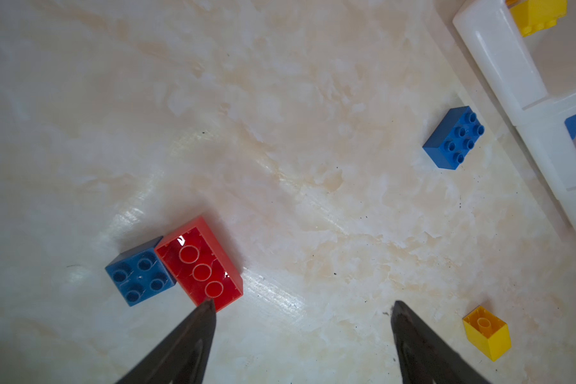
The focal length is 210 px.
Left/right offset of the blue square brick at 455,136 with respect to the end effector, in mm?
right: 146

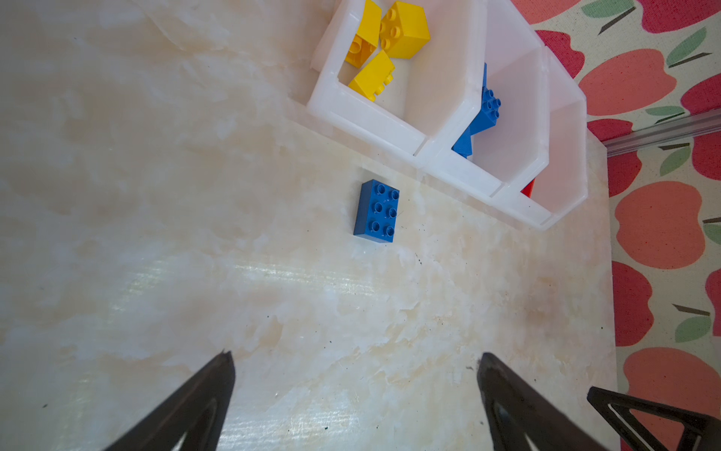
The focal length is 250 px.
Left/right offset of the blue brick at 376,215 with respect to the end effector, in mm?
right: 21

